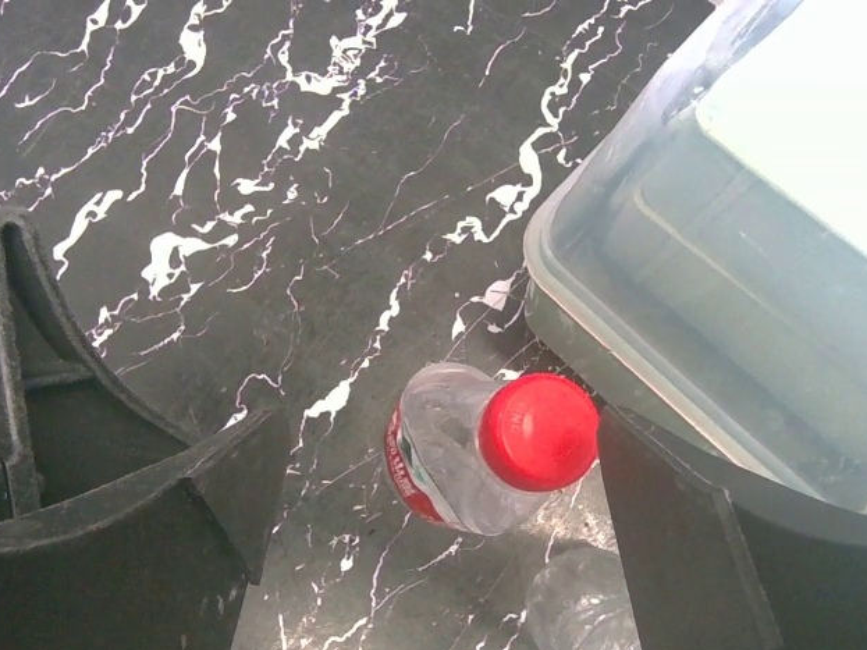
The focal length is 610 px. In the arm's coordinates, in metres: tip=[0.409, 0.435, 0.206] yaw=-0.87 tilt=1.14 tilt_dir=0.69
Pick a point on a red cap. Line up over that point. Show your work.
Red cap: pixel (537, 432)
Going straight down, the gripper lands at: (437, 443)
Offset right in the image: about 0.024 m
Offset up in the image: about -0.004 m
Image right, in the arm's axes = (cos(yaw), sin(yaw)) = (cos(-0.87), sin(-0.87)) = (0.645, -0.764)
Image up, in the arm's axes = (-sin(yaw), cos(yaw)) = (0.764, 0.645)
Move = offset right * image right + offset up * image up = 0.024 * (0.645, -0.764) + (-0.004) * (0.764, 0.645) = (0.012, -0.021) m
Target = tip + move = (0.409, 0.435) + (0.012, -0.021) = (0.421, 0.414) m
Distance to move = sqrt(0.012^2 + (-0.021)^2) = 0.024 m
Lined up to begin with (within 0.02 m)? 0.024 >= 0.02, so no
